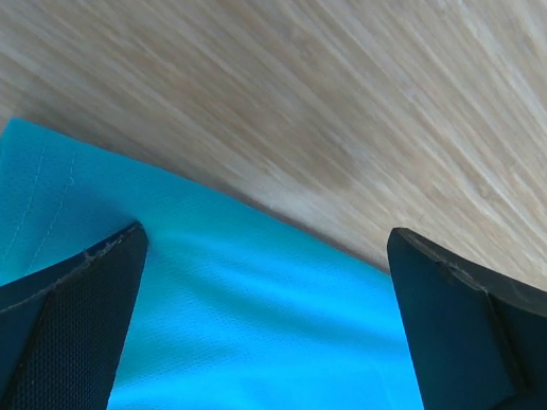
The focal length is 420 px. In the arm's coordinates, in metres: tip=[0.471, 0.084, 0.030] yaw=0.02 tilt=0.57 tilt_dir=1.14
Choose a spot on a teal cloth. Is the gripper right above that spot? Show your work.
Teal cloth: pixel (256, 350)
Going straight down, the gripper lands at: (260, 218)
Offset right in the image ≈ -0.003 m
Offset up in the image ≈ -0.063 m
Image right, in the arm's axes = (cos(yaw), sin(yaw)) = (cos(0.02), sin(0.02)) = (1.000, 0.020)
Image up, in the arm's axes = (-sin(yaw), cos(yaw)) = (-0.020, 1.000)
Move = offset right × image right + offset up × image up = -0.003 × (1.000, 0.020) + (-0.063) × (-0.020, 1.000) = (-0.002, -0.063) m
New position = tip + move = (0.471, 0.084) + (-0.002, -0.063) = (0.469, 0.021) m
Distance to move = √((-0.002)² + (-0.063)²) = 0.063 m
Lined up (within 0.02 m)? 0.063 ≥ 0.02, so no
